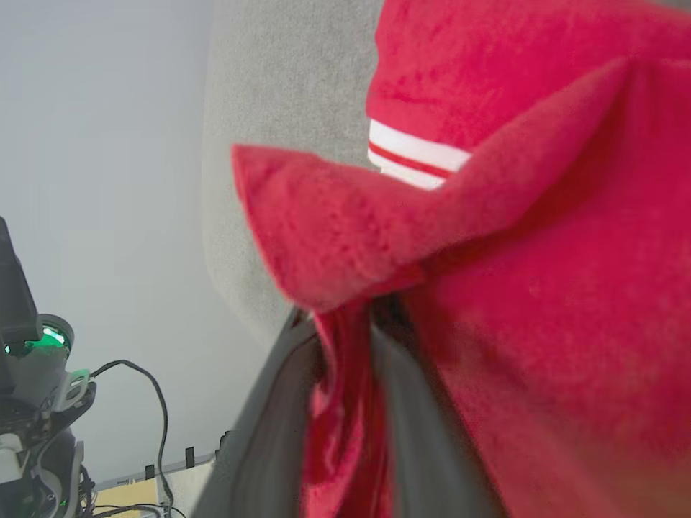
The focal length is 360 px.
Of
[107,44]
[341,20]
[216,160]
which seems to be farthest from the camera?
[107,44]

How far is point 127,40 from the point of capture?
0.650 m

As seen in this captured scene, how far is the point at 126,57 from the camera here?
65.8cm

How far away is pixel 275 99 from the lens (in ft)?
0.848

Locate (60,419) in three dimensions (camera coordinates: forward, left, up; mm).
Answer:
(204, 171, -97)

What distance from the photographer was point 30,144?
0.649m

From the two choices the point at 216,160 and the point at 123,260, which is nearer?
the point at 216,160

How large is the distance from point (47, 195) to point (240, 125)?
0.585 m

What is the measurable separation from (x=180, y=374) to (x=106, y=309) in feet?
0.680

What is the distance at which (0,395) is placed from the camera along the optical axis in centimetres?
17.3

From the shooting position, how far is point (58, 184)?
677 mm

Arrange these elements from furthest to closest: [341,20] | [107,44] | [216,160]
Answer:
[107,44] → [216,160] → [341,20]

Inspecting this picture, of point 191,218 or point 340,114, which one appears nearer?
point 340,114

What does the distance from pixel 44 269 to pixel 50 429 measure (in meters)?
0.603

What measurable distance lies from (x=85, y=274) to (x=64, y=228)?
0.312 ft

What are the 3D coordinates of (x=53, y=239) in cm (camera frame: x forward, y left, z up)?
(63.8, 54.5, 3.7)

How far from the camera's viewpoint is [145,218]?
678mm

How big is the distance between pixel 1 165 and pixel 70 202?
4.84 inches

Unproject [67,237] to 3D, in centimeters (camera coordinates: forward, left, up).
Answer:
(64.8, 52.5, 4.0)

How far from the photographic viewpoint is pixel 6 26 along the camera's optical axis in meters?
0.573

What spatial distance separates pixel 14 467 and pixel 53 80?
0.739 meters

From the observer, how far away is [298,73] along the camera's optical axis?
8.95 inches

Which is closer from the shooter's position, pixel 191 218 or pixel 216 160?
pixel 216 160
